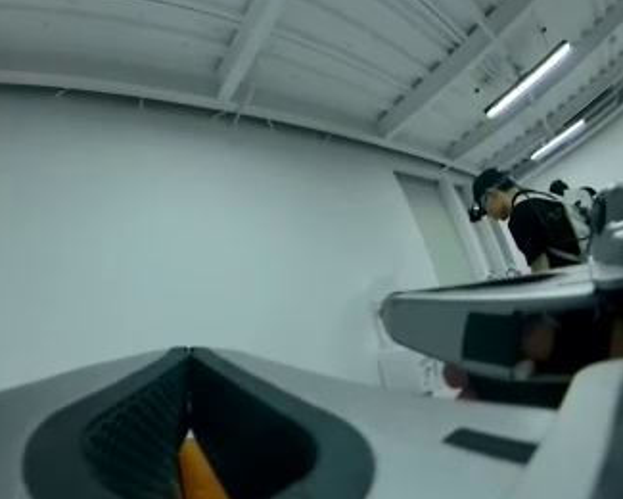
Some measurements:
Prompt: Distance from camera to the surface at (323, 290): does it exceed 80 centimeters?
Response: yes

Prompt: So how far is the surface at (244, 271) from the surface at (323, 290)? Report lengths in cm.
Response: 61 centimeters

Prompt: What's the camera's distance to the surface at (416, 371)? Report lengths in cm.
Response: 192 centimeters

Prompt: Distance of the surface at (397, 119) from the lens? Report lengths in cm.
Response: 305 centimeters

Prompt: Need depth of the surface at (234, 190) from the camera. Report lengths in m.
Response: 1.87 meters

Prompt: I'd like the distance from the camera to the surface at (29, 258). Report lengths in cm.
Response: 91 centimeters

